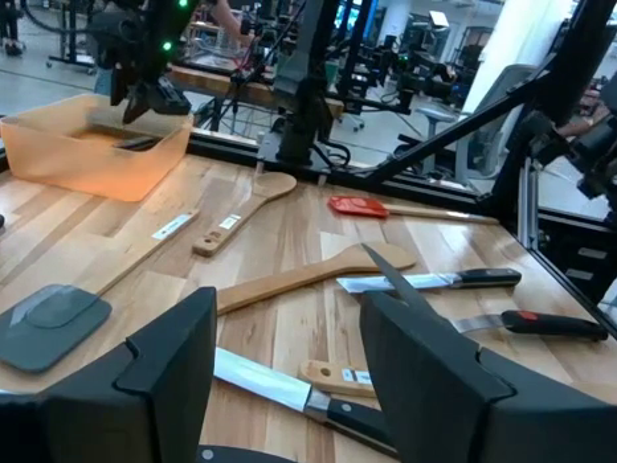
Measured along the approach axis, the fingertips are short of the blade at 280,388 by 150 mm.
The straight-line distance between the gripper tips and the pale wooden utensil handle at 212,242 is 372 mm.
Projected onto the approach axis, the distance from the fingertips to the knife at 350,417 comes to 128 mm.
